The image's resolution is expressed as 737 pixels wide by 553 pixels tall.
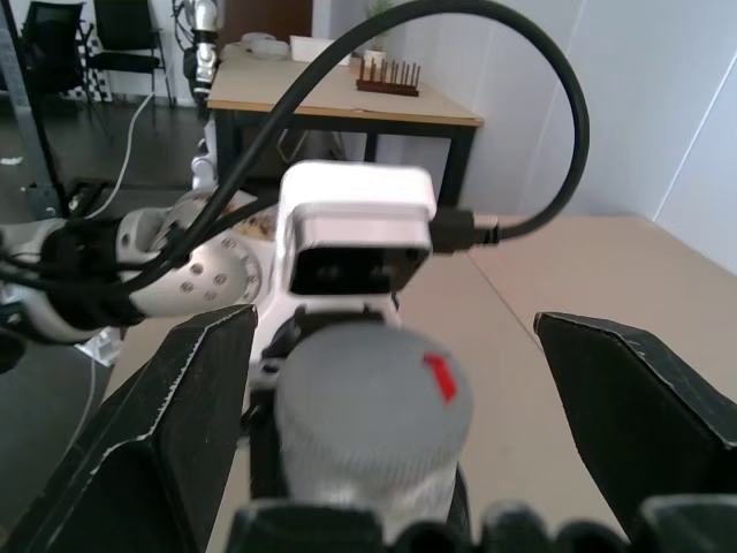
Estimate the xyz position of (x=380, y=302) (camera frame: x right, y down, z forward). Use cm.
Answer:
(0.7, 1.0, 17.7)

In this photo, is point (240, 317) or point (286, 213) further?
point (286, 213)

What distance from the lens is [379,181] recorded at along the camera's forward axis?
0.452 feet

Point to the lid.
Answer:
[375,387]

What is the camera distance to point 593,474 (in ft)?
0.27

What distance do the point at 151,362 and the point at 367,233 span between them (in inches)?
2.91

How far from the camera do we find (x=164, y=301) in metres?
0.24

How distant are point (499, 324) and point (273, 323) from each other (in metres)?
0.37

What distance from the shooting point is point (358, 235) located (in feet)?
0.42

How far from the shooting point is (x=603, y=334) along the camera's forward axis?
0.261 ft

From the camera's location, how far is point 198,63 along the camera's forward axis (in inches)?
54.68

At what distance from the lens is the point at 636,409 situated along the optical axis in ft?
0.23

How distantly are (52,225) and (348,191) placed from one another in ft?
0.68

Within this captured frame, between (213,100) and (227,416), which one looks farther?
(213,100)

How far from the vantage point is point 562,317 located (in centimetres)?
9.5

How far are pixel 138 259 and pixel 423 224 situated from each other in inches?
6.42

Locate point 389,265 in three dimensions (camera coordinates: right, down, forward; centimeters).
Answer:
(0.9, -0.3, 14.5)

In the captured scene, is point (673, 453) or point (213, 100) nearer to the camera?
point (673, 453)
